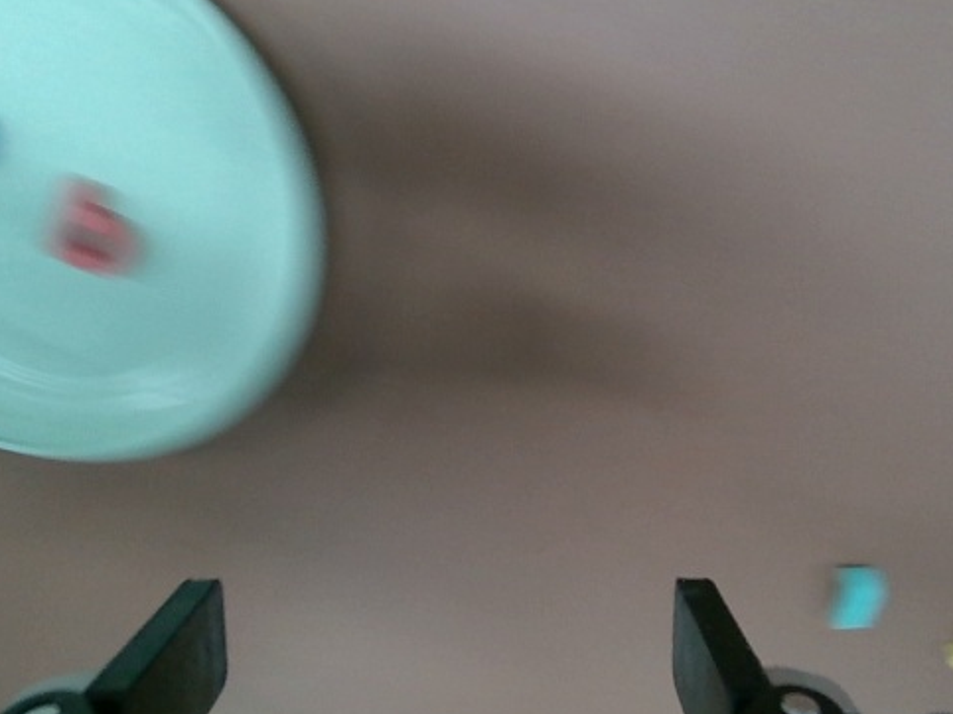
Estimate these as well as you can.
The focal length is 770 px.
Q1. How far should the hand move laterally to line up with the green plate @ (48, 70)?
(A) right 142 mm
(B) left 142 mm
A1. (B) left 142 mm

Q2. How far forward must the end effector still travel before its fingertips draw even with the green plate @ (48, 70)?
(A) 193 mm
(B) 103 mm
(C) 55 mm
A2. (B) 103 mm

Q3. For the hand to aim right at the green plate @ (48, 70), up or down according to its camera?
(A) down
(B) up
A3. (B) up

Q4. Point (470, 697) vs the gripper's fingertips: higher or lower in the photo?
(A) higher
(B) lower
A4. (B) lower

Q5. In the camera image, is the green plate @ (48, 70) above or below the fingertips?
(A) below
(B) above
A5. (B) above

